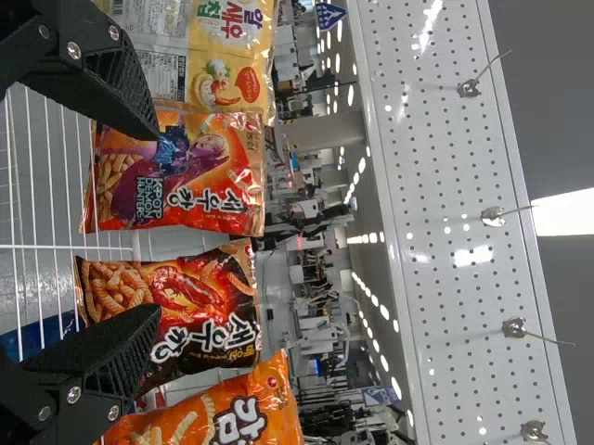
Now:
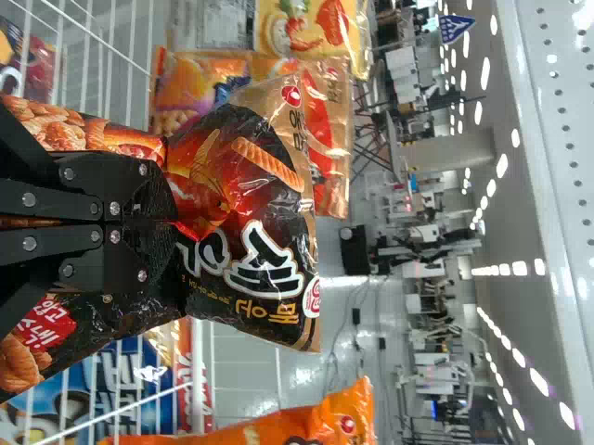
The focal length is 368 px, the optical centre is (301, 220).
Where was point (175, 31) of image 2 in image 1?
hidden
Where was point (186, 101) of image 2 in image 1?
[131, 146]
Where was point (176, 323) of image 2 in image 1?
hidden
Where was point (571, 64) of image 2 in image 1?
[402, 135]
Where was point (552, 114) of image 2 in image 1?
[393, 167]
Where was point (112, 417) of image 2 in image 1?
hidden
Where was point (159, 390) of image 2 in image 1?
hidden
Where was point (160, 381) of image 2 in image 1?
hidden
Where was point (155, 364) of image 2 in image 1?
hidden
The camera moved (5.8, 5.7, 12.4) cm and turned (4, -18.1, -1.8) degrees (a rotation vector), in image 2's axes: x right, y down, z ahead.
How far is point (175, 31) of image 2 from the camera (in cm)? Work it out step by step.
Match in image 1: hidden, so can't triangulate
Estimated depth ≈ 39.6 cm
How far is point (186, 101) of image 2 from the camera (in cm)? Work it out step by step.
Match in image 1: (131, 146)
Lens distortion: small
Without the rotation = (131, 146) rotated by (-4, 18.1, 1.8) degrees = (261, 175)
Parallax in x = 261 − 186 = 75 px
Pixels from centre = 261 − 301 = -40 px
Depth = (focal length × move right − pixels from centre × move ahead) / parallax = (368 × 5.8 − (-40) × 12.4) / 75 = (2134.4 − (-496)) / 75 = 2630.4 / 75 = 35.1 cm
